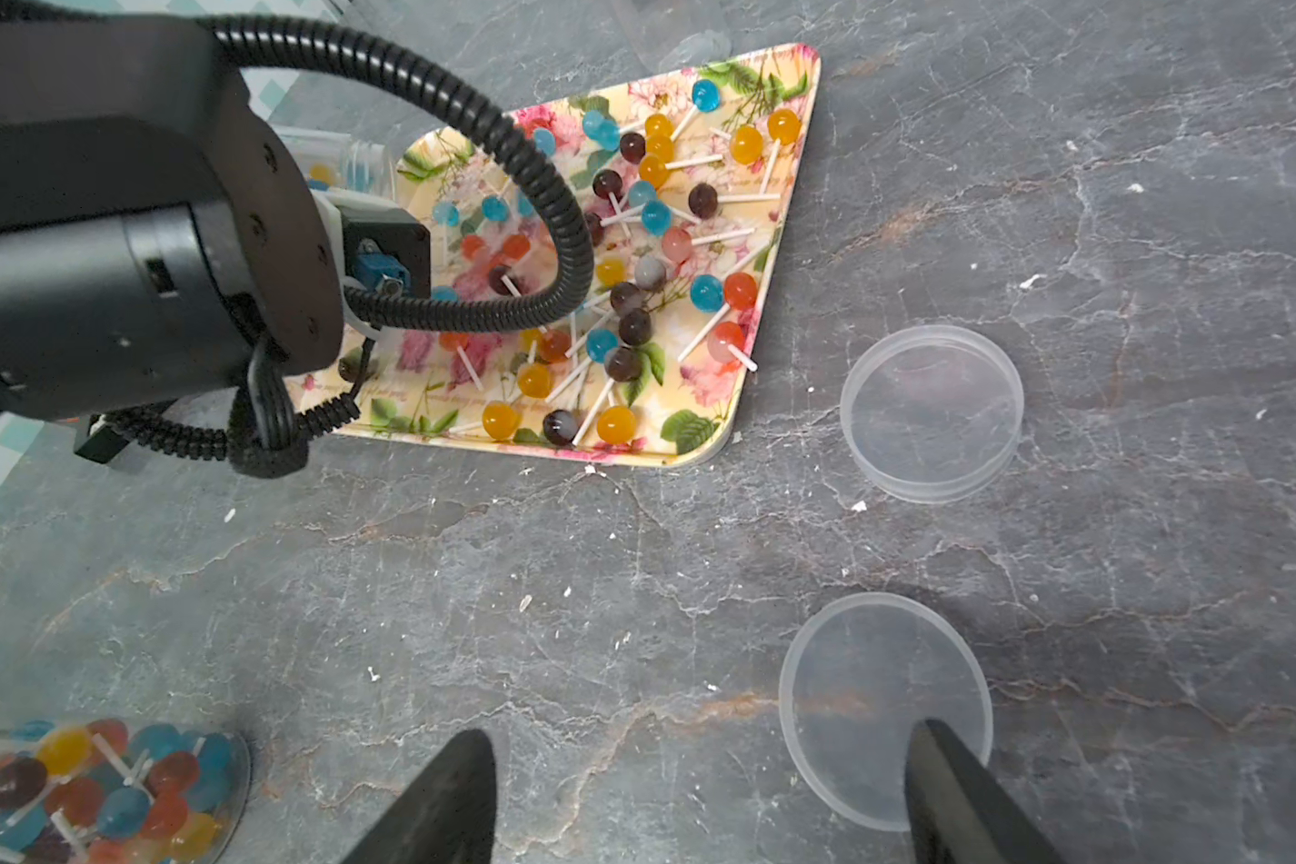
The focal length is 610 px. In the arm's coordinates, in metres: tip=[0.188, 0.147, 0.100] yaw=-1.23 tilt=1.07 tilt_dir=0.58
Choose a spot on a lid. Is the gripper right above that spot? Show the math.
Lid: at (864, 703)
Going straight down, the gripper lands at: (828, 805)
Error right in the picture ~ 0.012 m
Error up in the picture ~ 0.023 m
Picture right, in the arm's axes = (cos(yaw), sin(yaw)) = (cos(-1.23), sin(-1.23)) = (0.334, -0.942)
Picture up, in the arm's axes = (-sin(yaw), cos(yaw)) = (0.942, 0.334)
Move = error right * picture right + error up * picture up = 0.012 * (0.334, -0.942) + 0.023 * (0.942, 0.334) = (0.026, -0.004) m
Goal = tip + move = (0.188, 0.147) + (0.026, -0.004) = (0.214, 0.143) m
Length of the move = sqrt(0.026**2 + (-0.004)**2) = 0.026 m
Lined up (within 0.02 m)? 0.026 >= 0.02, so no
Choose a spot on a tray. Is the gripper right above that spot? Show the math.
Tray: at (423, 415)
Going straight down, the gripper lands at: (828, 805)
Error right in the picture ~ -0.187 m
Error up in the picture ~ 0.160 m
Picture right, in the arm's axes = (cos(yaw), sin(yaw)) = (cos(-1.23), sin(-1.23)) = (0.334, -0.942)
Picture up, in the arm's axes = (-sin(yaw), cos(yaw)) = (0.942, 0.334)
Move = error right * picture right + error up * picture up = -0.187 * (0.334, -0.942) + 0.160 * (0.942, 0.334) = (0.088, 0.230) m
Goal = tip + move = (0.188, 0.147) + (0.088, 0.230) = (0.276, 0.377) m
Length of the move = sqrt(0.088**2 + 0.230**2) = 0.246 m
Lined up (within 0.02 m)? 0.246 >= 0.02, so no
